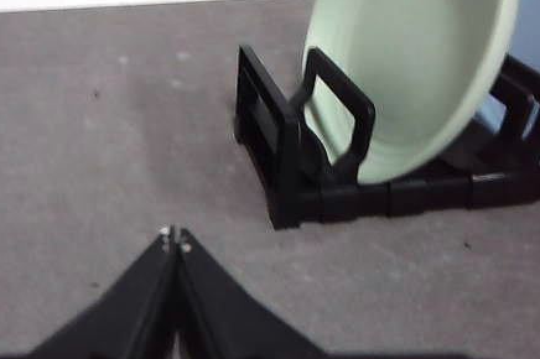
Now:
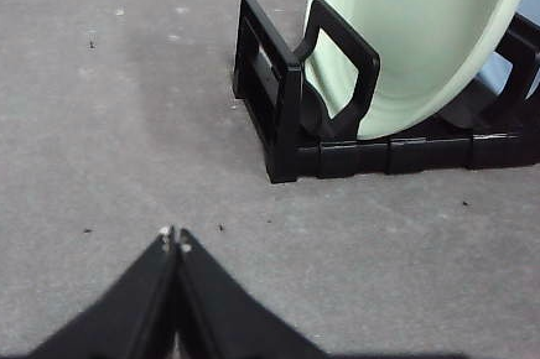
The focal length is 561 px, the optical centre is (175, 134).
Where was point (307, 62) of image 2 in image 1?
[306, 107]
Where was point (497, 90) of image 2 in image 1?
[494, 130]
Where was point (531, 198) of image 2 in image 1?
[533, 238]
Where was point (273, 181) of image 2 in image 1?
[276, 228]
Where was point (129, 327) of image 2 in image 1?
on the gripper
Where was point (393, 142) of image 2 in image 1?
[392, 186]
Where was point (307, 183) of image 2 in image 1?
[310, 229]
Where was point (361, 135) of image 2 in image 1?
[361, 180]
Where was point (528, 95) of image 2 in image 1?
[524, 135]
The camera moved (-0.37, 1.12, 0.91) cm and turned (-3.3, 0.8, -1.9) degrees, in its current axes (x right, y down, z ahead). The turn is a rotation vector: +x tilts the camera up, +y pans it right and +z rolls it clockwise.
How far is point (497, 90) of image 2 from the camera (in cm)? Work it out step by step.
Same point in image 1: (494, 130)
Lens distortion: small
Without the rotation = (494, 130) rotated by (3.3, -0.8, 1.9) degrees = (485, 108)
Parallax in y = 108 - 90 = 18 px
Pixels from centre = 108 - 134 = -26 px
Depth = (focal length · move down - pixels from centre · move ahead) / parallax = (561 · 1.12 - (-26) · 0.91) / 18 = (628.32 - (-23.66)) / 18 = 651.98 / 18 = 36.2 cm
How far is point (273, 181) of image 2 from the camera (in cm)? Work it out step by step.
Same point in image 1: (276, 228)
Lens distortion: small
Without the rotation = (276, 228) rotated by (3.3, -0.8, 1.9) degrees = (265, 198)
Parallax in y = 198 - 181 = 17 px
Pixels from centre = 198 - 134 = 64 px
Depth = (focal length · move down - pixels from centre · move ahead) / parallax = (561 · 1.12 - 64 · 0.91) / 17 = (628.32 - 58.24) / 17 = 570.08 / 17 = 33.5 cm
